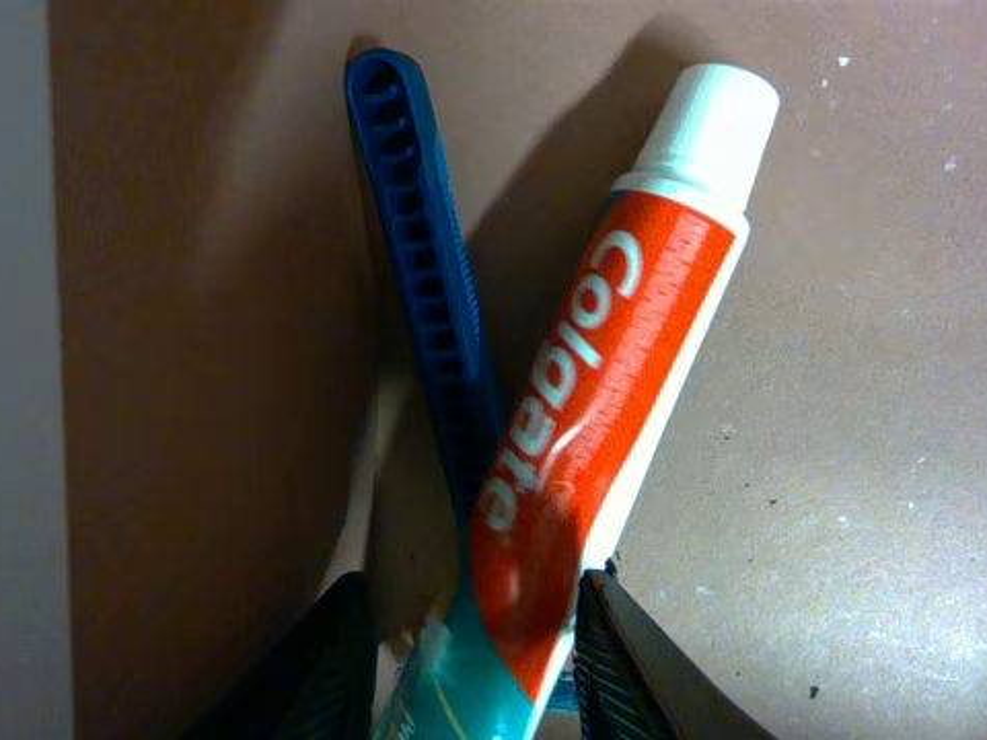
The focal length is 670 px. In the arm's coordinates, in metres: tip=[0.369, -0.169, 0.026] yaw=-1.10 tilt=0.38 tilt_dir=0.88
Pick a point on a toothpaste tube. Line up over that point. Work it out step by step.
Toothpaste tube: pixel (576, 449)
Going straight down, the gripper lands at: (474, 607)
Offset right in the picture ~ 0.014 m
Offset up in the picture ~ 0.023 m
Picture right, in the arm's axes = (cos(yaw), sin(yaw)) = (cos(-1.10), sin(-1.10)) = (0.454, -0.891)
Picture up, in the arm's axes = (-sin(yaw), cos(yaw)) = (0.891, 0.454)
Move = offset right * picture right + offset up * picture up = 0.014 * (0.454, -0.891) + 0.023 * (0.891, 0.454) = (0.027, -0.002) m
Goal = tip + move = (0.369, -0.169) + (0.027, -0.002) = (0.396, -0.171) m
Length of the move = sqrt(0.027**2 + (-0.002)**2) = 0.027 m
Already lined up (within 0.02 m)? 0.027 >= 0.02, so no
